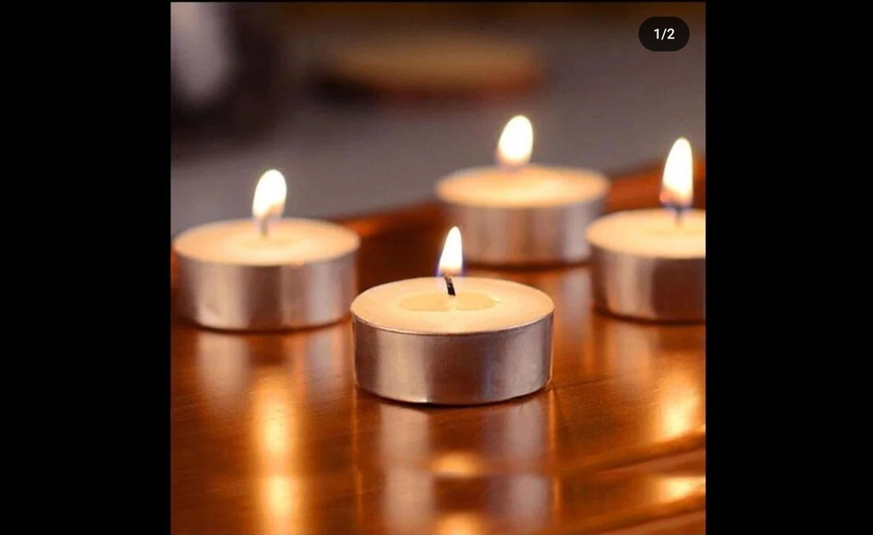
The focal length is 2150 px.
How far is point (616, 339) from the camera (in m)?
0.448
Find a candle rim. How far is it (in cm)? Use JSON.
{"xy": [465, 332], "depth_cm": 39.8}
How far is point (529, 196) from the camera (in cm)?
50.4
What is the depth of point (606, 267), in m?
0.460
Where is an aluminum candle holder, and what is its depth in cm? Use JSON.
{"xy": [453, 336], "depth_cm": 39.8}
